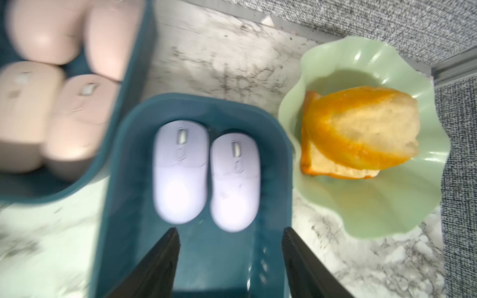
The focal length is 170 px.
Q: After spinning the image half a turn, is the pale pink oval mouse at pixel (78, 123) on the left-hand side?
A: no
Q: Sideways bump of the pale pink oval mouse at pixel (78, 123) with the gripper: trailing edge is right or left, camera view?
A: right
